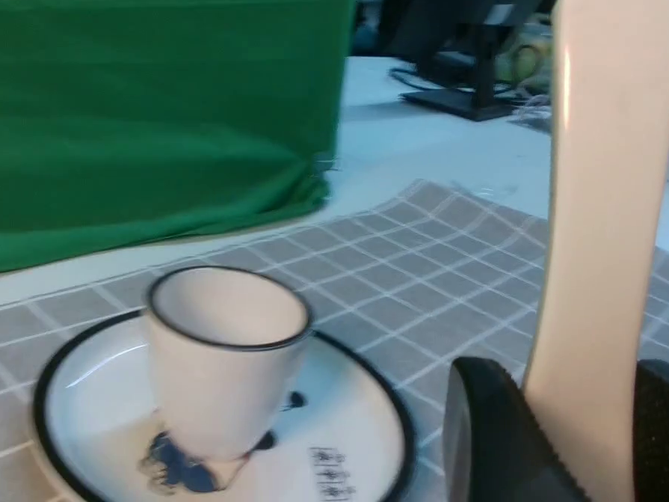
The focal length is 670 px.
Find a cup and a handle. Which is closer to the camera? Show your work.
Cup: pixel (231, 319), depth ≈ 32.5 cm
Handle: pixel (616, 18), depth ≈ 9.4 cm
Comparison: 9.4 < 32.5
Closer to the camera: handle
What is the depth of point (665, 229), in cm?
85.0
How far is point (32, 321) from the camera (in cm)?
40.6
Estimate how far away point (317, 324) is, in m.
0.473
